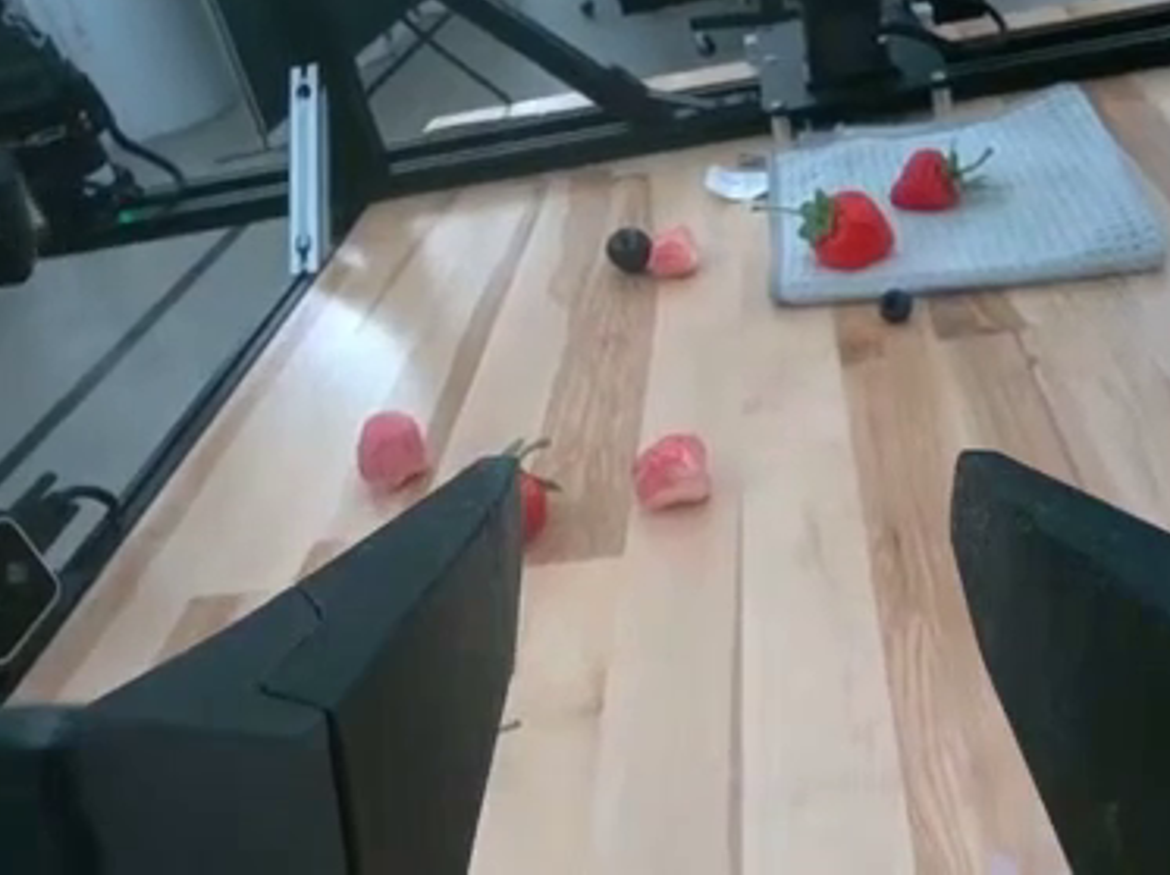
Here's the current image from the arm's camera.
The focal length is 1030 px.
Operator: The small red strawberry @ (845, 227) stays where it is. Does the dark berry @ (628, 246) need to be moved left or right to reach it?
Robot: right
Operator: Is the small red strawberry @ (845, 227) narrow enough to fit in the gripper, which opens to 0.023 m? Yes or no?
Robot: no
